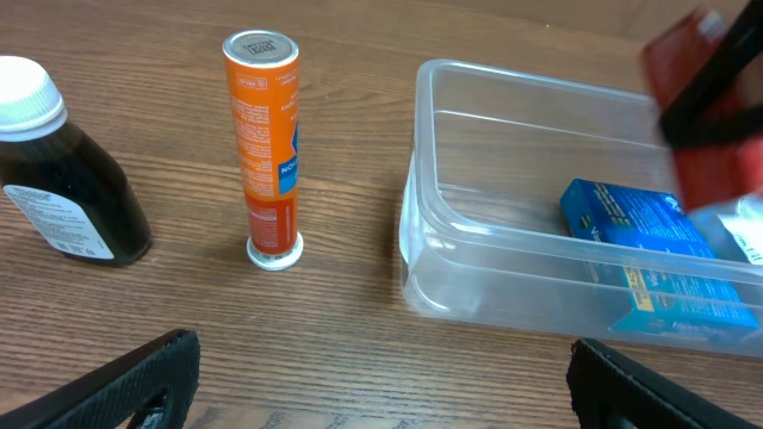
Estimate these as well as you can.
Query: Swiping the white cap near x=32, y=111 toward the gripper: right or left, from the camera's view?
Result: right
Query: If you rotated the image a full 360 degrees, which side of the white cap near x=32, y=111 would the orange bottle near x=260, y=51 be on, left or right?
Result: right
